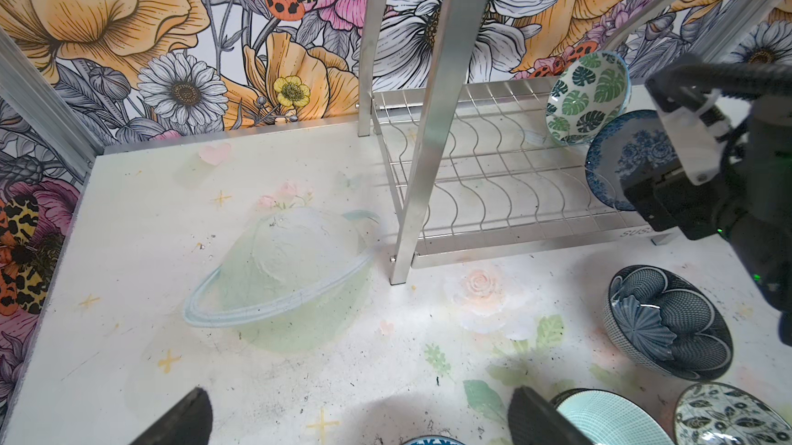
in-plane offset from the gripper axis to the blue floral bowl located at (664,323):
right 356 millimeters, then down 162 millimeters
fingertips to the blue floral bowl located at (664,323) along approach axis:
211 millimeters
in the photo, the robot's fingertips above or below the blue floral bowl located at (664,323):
below
